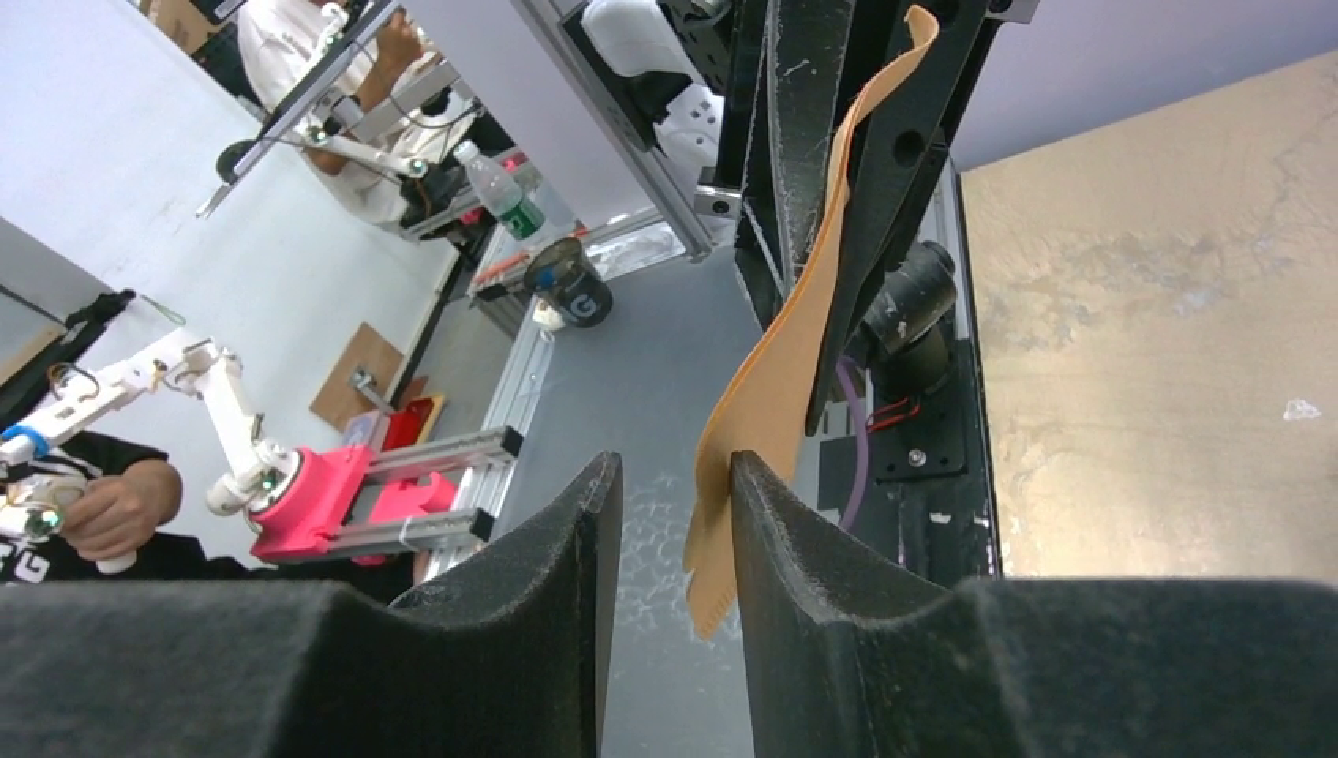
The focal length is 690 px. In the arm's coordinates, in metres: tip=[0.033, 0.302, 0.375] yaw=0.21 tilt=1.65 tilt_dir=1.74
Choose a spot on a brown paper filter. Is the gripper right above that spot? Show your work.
Brown paper filter: pixel (754, 422)
Spot straight below the gripper: below the picture
Gap right in the picture ≈ 0.016 m
Gap up in the picture ≈ 0.009 m
Picture right, in the arm's axes = (cos(yaw), sin(yaw)) = (cos(0.21), sin(0.21)) = (0.978, 0.208)
Picture up, in the arm's axes = (-sin(yaw), cos(yaw)) = (-0.208, 0.978)
Move = gap right · picture right + gap up · picture up = 0.016 · (0.978, 0.208) + 0.009 · (-0.208, 0.978) = (0.014, 0.012) m
Goal = tip + move = (0.033, 0.302) + (0.014, 0.012) = (0.047, 0.314) m
Length of the move = √(0.014² + 0.012²) = 0.018 m
Lined up (within 0.02 m)? 0.018 < 0.02, so yes
